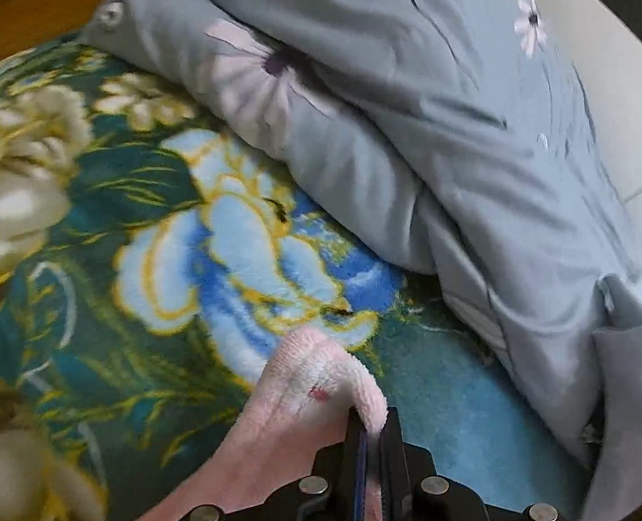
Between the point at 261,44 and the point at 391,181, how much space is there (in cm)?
14.3

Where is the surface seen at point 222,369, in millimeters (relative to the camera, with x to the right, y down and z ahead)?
(-52, 54, 167)

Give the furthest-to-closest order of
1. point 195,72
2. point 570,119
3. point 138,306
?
point 570,119
point 195,72
point 138,306

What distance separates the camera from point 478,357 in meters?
0.237

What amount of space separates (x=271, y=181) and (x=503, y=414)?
0.805 ft

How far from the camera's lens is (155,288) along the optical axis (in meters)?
0.174

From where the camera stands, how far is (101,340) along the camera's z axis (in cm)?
14.7

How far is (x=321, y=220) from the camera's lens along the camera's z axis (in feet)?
0.806

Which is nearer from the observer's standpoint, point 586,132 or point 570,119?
point 570,119

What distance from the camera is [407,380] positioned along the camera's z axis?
0.205 meters

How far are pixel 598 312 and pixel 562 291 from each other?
0.052 meters

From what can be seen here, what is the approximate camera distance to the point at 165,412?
14.4 centimetres

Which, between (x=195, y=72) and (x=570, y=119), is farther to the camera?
(x=570, y=119)

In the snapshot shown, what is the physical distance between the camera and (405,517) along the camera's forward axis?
5.6 cm

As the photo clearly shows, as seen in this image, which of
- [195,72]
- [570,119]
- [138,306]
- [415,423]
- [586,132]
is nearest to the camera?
[138,306]

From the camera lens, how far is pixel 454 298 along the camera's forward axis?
227 mm

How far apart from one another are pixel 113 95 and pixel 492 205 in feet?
0.963

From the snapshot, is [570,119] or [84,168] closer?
[84,168]

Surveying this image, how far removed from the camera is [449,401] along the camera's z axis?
20.8cm

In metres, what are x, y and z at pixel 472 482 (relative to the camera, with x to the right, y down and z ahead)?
(0.098, 0.145, 0.180)

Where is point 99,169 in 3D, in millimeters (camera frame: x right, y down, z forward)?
(-144, -65, 190)

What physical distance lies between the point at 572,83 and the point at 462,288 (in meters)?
0.762

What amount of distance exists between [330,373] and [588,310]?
8.56 inches
